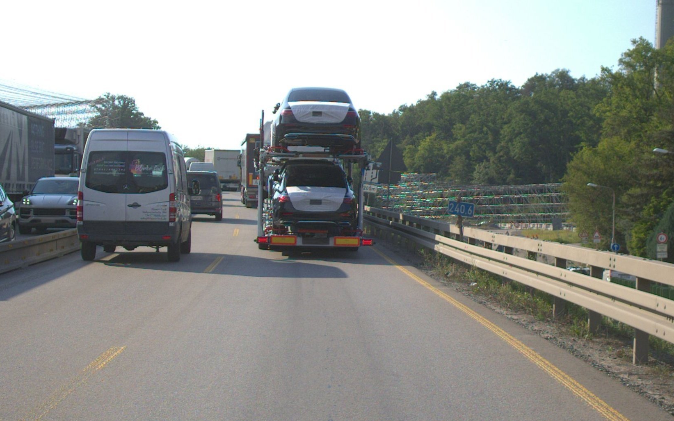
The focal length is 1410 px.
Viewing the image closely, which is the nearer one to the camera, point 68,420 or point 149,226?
point 68,420

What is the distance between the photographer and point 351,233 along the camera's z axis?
103 feet

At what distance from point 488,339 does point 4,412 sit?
235 inches

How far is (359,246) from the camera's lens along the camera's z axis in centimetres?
3027

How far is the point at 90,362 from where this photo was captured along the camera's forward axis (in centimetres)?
1195

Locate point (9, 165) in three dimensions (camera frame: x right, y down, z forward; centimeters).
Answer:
(-1003, -138, 4314)

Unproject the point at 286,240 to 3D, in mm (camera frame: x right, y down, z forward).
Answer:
(-1069, 636, 30102)

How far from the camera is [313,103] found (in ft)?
98.3

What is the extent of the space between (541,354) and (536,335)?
1786 millimetres

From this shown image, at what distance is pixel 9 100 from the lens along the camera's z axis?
43.1 metres

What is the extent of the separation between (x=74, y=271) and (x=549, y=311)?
401 inches

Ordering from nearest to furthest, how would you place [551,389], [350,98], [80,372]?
[551,389] < [80,372] < [350,98]

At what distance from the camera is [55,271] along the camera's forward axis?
2407 centimetres

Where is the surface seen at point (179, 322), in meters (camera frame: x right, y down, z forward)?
(-1.74, 1.22, 15.50)

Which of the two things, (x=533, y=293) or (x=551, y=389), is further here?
(x=533, y=293)

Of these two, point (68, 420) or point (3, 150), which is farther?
point (3, 150)

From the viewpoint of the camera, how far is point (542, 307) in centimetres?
1749

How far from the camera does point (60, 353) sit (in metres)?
12.6

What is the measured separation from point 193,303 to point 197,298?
0.71 meters

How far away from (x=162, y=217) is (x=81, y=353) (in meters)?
14.1

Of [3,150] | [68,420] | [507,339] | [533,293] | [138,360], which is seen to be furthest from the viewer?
[3,150]

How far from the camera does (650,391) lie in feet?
35.4

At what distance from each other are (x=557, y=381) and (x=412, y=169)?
3543 centimetres
